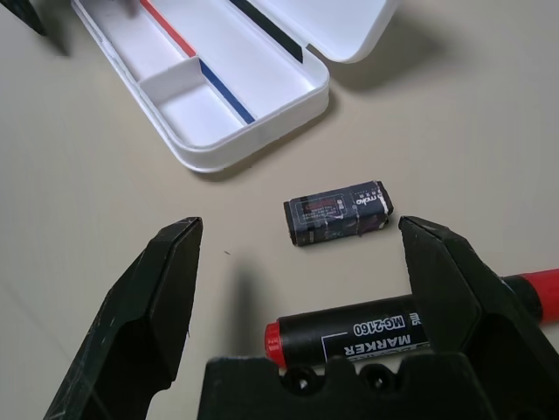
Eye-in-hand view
Which one is closer up, the surface at (298, 106) or the marker @ (367, 331)? Answer: The marker @ (367, 331).
Which one is closer up, the surface at (363, 308) or the surface at (537, 167)? Answer: The surface at (363, 308).
Which one is closer up, the small dark eraser-like block @ (338, 211) or the surface at (333, 150)? Answer: The small dark eraser-like block @ (338, 211).
The surface at (232, 226) closer than 300 mm to the lens? (Y/N) Answer: Y.
Range to the surface at (103, 296)? Answer: I'd estimate 145 mm.
Is the separation between the surface at (537, 180) and the camera under 60 mm? (Y/N) Answer: N.
